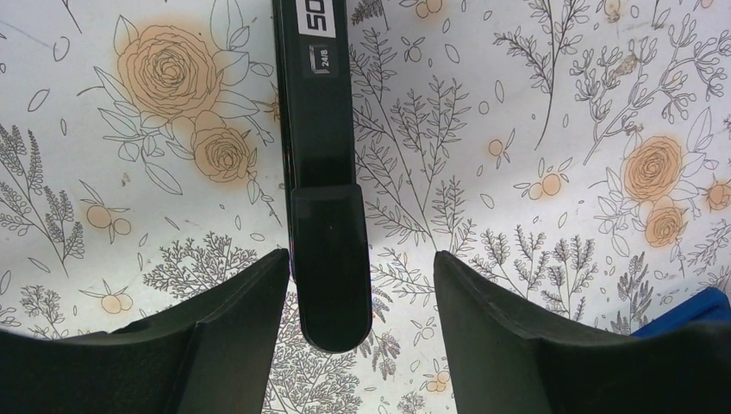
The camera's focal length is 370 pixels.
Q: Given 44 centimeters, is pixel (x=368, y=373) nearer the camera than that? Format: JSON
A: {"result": true}
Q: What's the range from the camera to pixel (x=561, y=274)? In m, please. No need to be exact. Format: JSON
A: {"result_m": 0.23}
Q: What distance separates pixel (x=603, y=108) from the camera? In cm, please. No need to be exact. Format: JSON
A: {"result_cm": 20}
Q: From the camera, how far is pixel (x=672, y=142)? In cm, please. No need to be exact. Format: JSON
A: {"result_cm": 21}
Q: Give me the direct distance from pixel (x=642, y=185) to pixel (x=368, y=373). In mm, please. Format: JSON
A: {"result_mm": 200}
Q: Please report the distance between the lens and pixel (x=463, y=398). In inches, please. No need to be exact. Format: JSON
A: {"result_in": 4}
